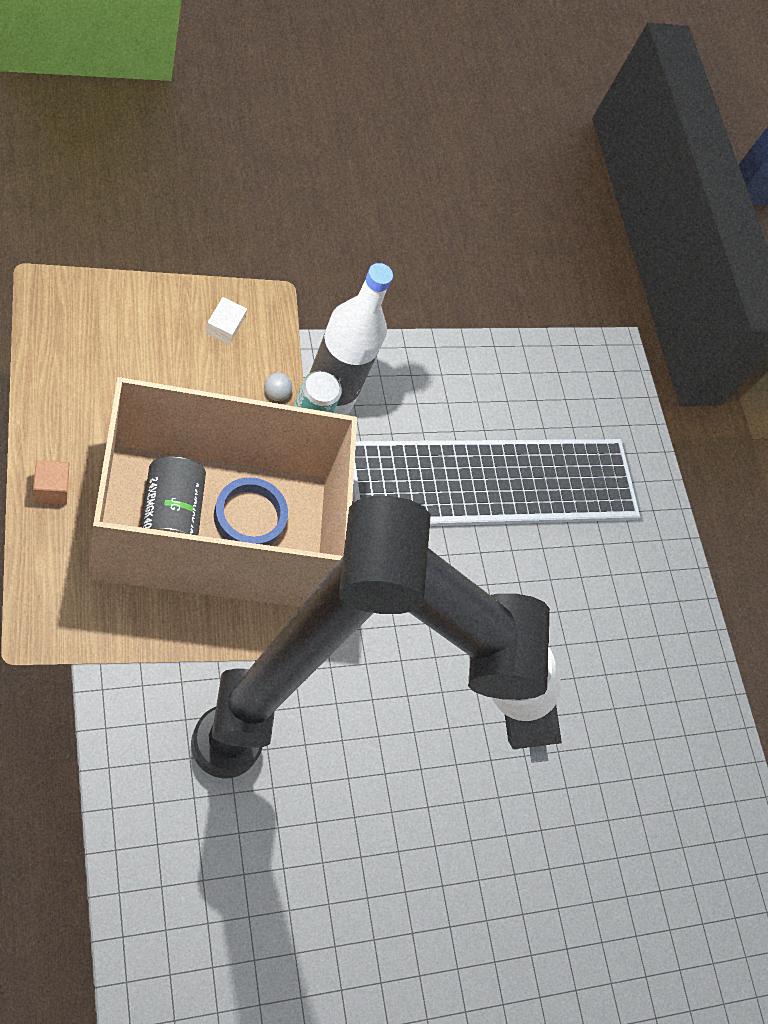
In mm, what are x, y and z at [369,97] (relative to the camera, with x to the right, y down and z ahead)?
(-37, -1047, 2958)

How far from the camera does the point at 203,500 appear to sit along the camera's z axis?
1570 mm

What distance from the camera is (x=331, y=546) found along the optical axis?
149.7 centimetres

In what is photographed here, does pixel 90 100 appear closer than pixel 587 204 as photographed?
Yes

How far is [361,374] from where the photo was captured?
157.6cm

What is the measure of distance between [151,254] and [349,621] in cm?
183.0

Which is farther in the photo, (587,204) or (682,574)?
(587,204)

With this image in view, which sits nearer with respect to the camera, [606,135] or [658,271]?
[658,271]

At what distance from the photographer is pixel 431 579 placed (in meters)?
0.89

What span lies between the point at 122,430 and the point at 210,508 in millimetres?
154

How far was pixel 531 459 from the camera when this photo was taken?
1.72 m

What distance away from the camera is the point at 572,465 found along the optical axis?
173.4cm

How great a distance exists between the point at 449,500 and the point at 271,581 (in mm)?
315

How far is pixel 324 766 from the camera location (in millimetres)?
1467

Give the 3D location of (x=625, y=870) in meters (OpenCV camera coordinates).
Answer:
(0.311, 0.462, 1.511)

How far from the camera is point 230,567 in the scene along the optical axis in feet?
4.70

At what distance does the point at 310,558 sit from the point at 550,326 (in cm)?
156.6
